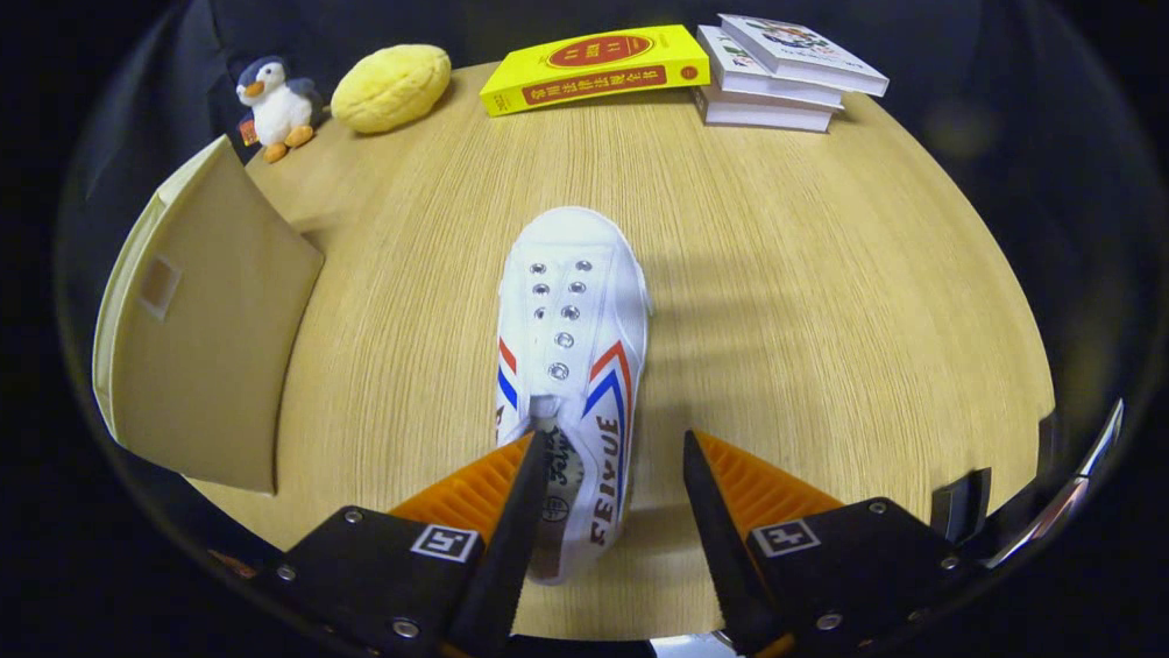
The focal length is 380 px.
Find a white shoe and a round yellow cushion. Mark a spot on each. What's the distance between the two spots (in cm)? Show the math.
White shoe: pixel (575, 301), depth ≈ 18.8 cm
Round yellow cushion: pixel (389, 91), depth ≈ 33.9 cm
Offset across the image ≈ 36.5 cm
Depth offset = 33.9 − 18.8 = 15.1 cm
Distance = √(offset across the image² + depth offset²) = √(36.5² + 15.1²) = 39.5 cm
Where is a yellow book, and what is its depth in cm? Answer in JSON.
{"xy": [631, 58], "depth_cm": 34.1}
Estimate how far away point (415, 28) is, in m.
0.480
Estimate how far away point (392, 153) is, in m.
0.369
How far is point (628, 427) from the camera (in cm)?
16.3
